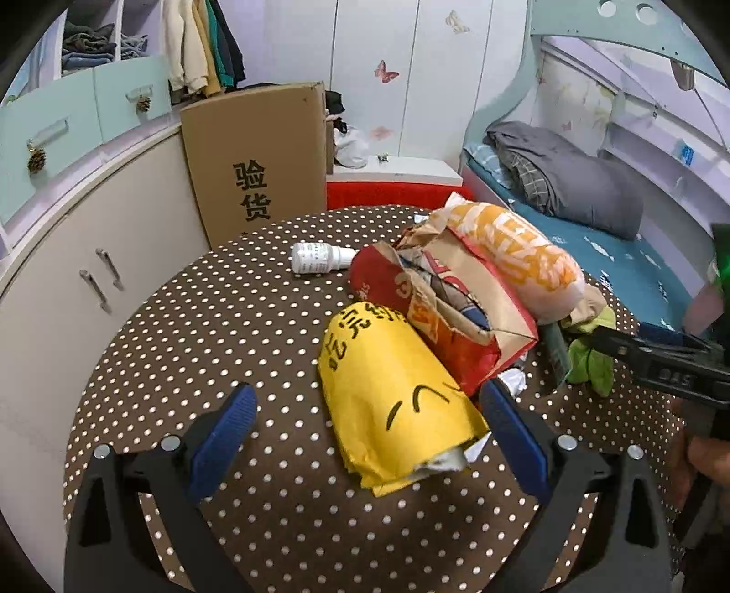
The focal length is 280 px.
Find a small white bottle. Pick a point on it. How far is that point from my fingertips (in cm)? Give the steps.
Where the fingertips would meet: at (366, 377), depth ≈ 13.1 cm
Small white bottle: at (318, 257), depth ≈ 21.0 cm
Ahead = object depth - fingertip depth = 21.0 - 13.1 = 7.9 cm
Right of the fingertips ≈ -3.7 cm
Down from the fingertips ≈ -7.1 cm
Total distance = √(ahead² + right² + down²) = √(7.9² + (-3.7)² + (-7.1)²) = 11.2 cm
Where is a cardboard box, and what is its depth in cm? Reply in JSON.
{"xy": [254, 155], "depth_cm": 71.4}
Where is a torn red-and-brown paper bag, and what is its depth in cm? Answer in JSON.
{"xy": [437, 309], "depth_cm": 14.1}
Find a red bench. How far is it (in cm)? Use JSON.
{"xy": [392, 191], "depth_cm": 122.7}
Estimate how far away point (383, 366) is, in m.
0.118
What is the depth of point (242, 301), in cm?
20.2
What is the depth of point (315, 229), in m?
0.270
